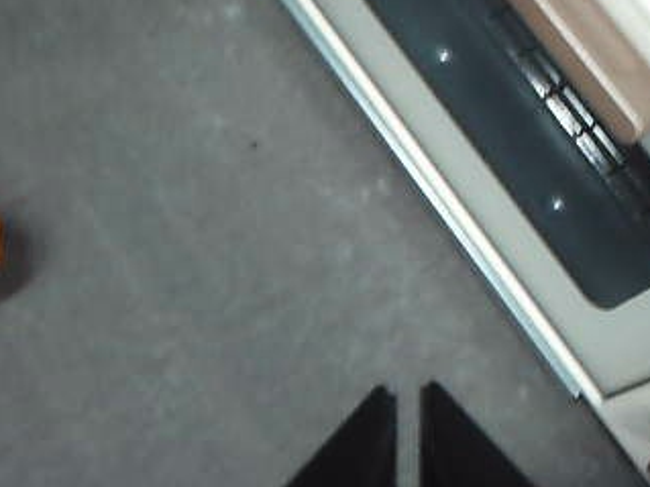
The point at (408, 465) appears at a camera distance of 42.3 centimetres.
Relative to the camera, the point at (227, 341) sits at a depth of 42.2 centimetres.
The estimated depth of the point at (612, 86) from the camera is 28.4 centimetres.
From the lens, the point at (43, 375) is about 39.6 centimetres away.
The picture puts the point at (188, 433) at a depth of 40.3 centimetres.
